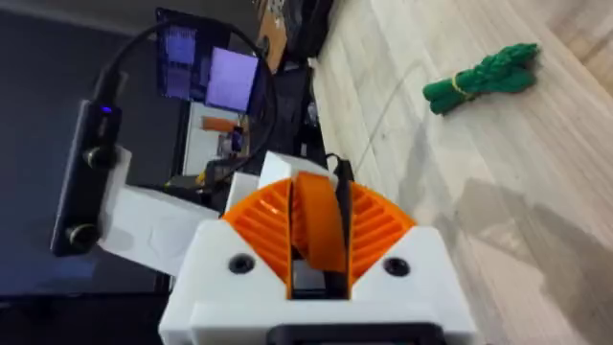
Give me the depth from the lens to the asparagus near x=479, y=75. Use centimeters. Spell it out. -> twenty-six centimetres
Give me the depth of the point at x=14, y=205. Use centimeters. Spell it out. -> one hundred seventy-eight centimetres
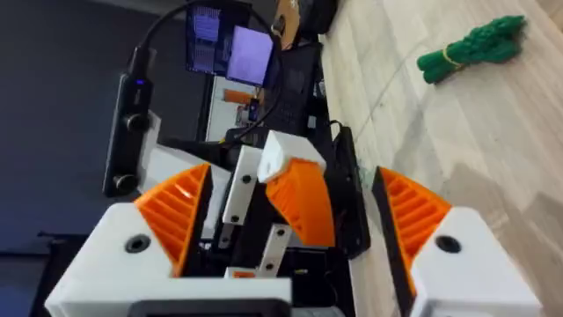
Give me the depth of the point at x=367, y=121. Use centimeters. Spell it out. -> forty-seven centimetres
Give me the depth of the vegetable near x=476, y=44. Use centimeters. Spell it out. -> twenty-five centimetres
